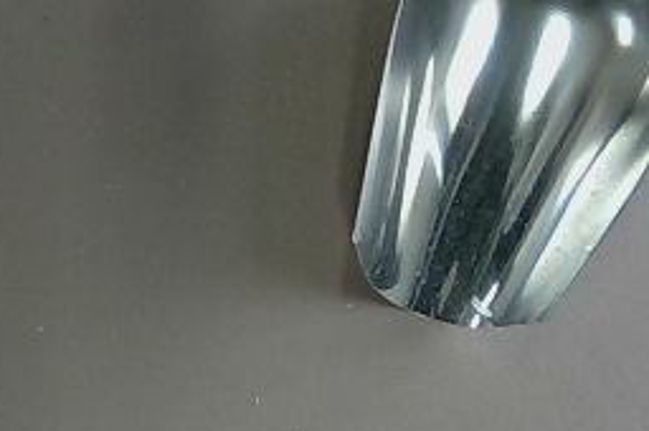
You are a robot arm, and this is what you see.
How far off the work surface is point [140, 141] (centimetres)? ~0.0 cm
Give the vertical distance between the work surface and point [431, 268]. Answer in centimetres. ~1.7 cm
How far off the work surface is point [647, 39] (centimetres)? ~3.2 cm
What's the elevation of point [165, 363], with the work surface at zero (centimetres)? ~0.0 cm
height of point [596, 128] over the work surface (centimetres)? ~2.9 cm
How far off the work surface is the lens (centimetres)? ~37.8 cm
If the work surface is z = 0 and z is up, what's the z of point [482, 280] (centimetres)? ~1.9 cm
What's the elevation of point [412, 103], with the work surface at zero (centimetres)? ~3.0 cm
